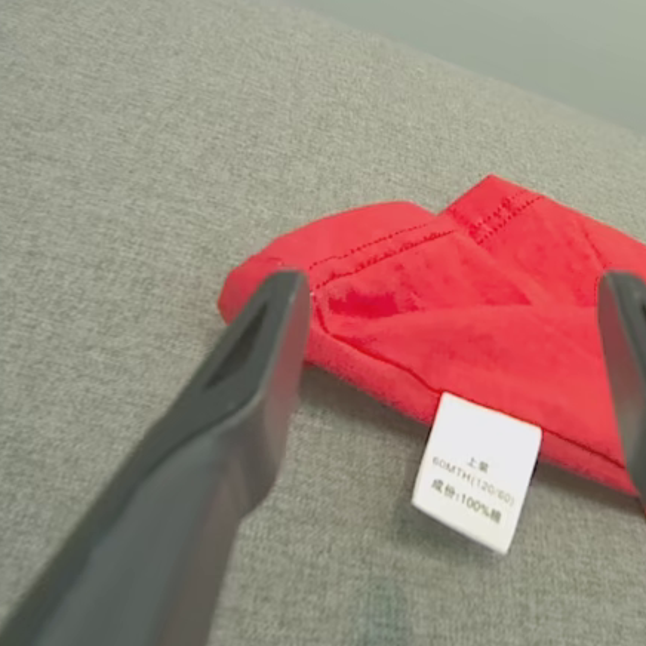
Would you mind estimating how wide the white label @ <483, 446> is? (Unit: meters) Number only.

0.024

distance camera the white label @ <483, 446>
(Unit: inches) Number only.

6.3

